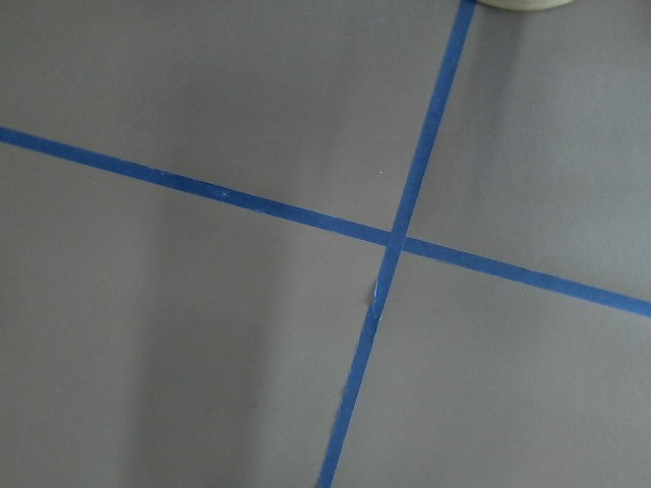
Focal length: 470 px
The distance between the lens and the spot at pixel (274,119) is 305 mm.
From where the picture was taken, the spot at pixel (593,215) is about 305 mm away.
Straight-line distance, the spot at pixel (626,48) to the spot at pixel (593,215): 105 mm.
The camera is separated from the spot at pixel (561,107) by 298 mm.
